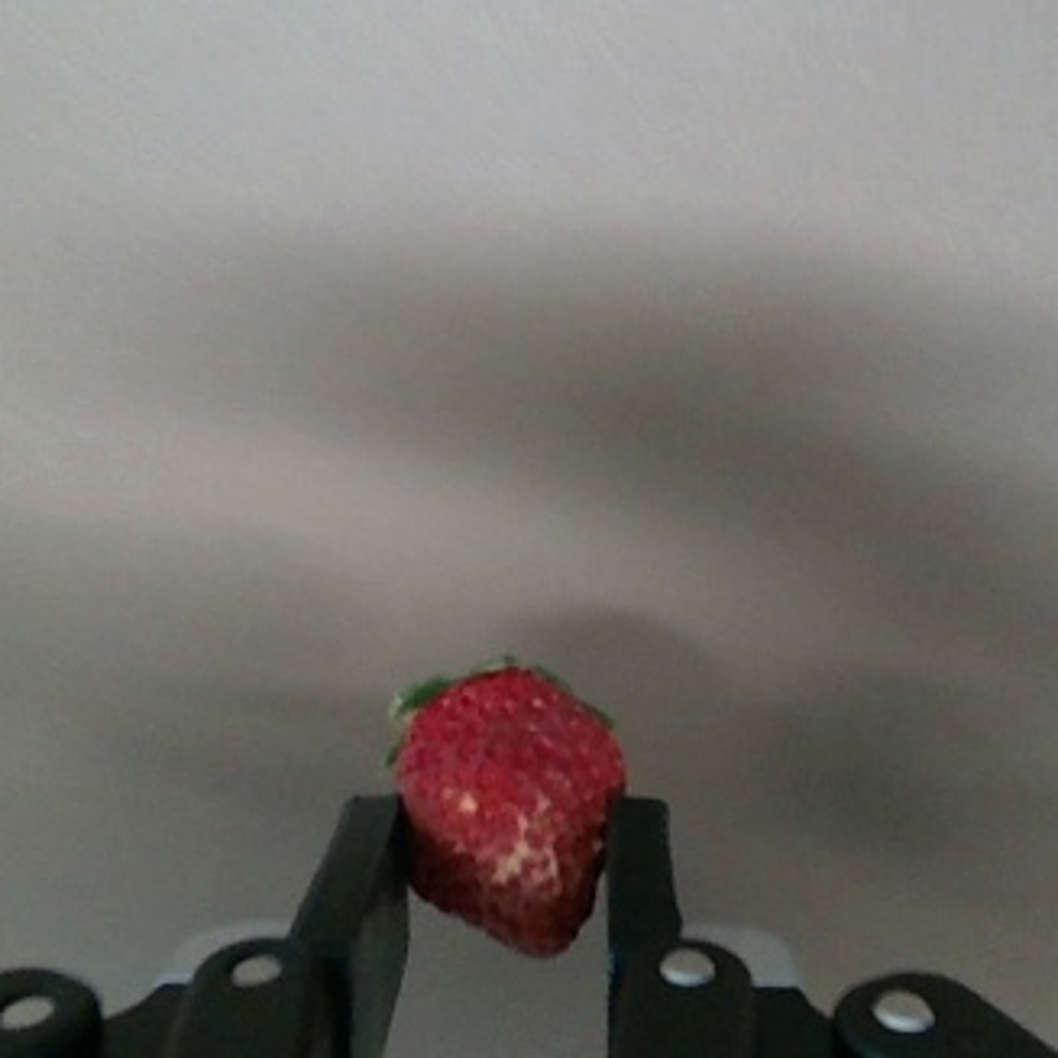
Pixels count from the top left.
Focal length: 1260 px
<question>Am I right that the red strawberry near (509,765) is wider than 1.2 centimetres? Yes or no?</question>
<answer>yes</answer>
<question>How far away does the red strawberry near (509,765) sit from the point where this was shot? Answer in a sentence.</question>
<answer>The depth of the red strawberry near (509,765) is 14.3 centimetres.</answer>
